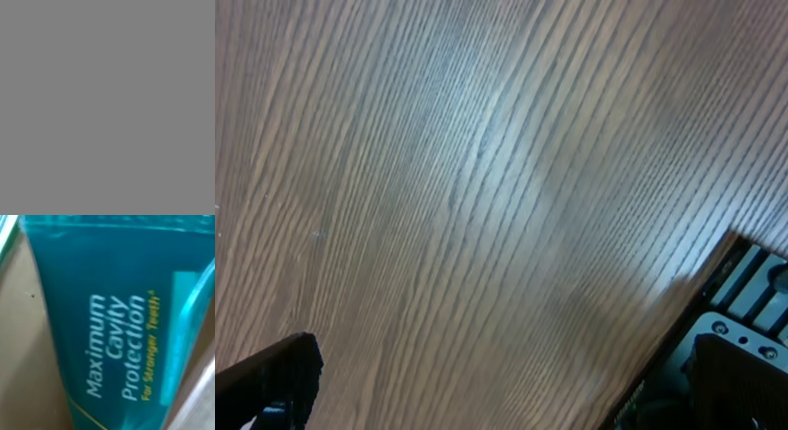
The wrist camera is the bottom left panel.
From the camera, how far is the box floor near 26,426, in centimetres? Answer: ~24.1 cm
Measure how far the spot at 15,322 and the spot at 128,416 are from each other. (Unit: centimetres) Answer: ~18.2 cm
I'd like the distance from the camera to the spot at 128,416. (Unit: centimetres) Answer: ~6.8 cm
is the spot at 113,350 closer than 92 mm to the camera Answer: yes
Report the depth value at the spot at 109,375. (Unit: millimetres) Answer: ~66 mm
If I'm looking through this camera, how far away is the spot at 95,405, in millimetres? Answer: ~68 mm
